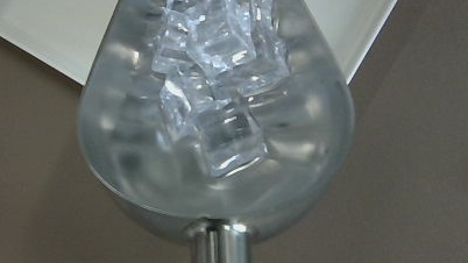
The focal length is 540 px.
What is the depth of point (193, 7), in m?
0.172
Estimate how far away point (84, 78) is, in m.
0.381
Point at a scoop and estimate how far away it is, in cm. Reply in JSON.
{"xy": [156, 177], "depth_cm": 14.7}
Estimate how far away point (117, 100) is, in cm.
16.0
